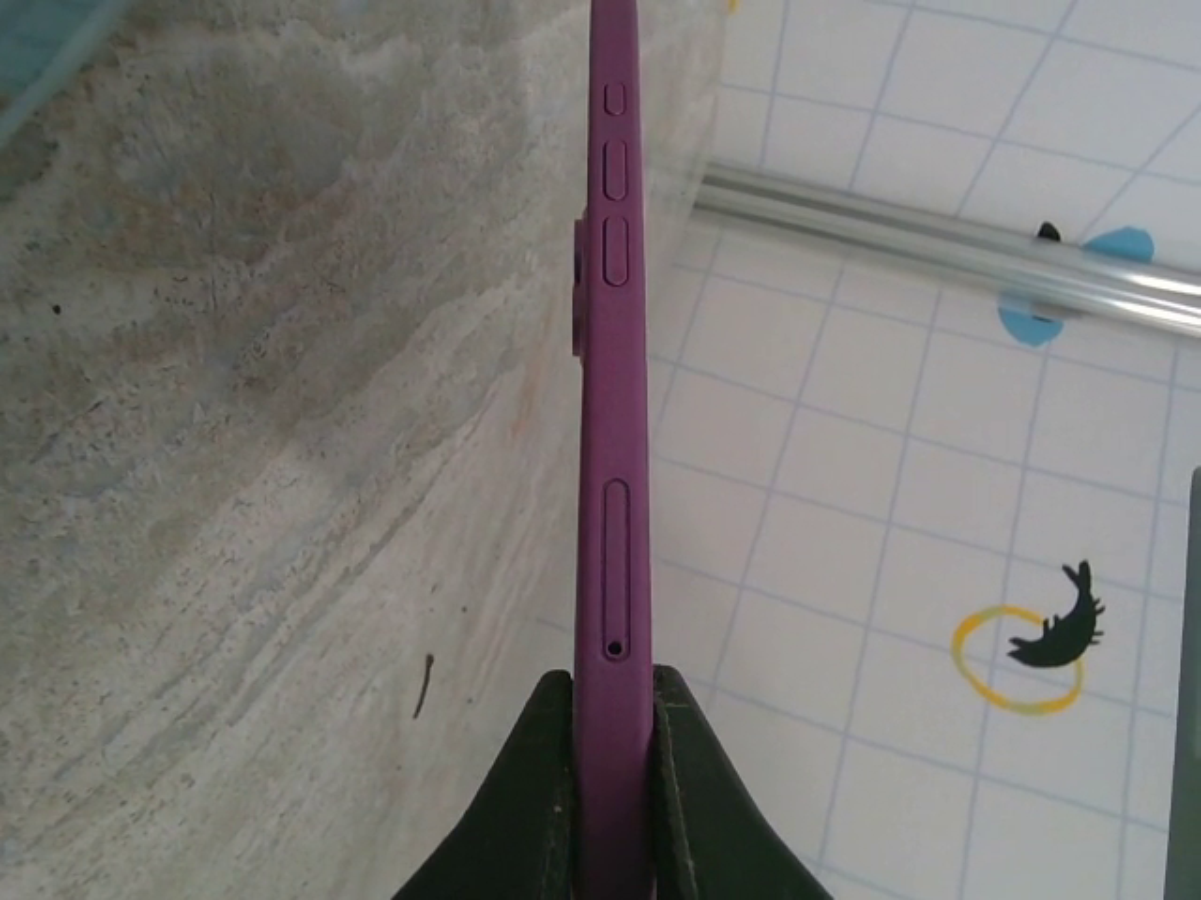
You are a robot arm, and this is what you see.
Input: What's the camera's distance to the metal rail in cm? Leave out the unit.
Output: 53.8
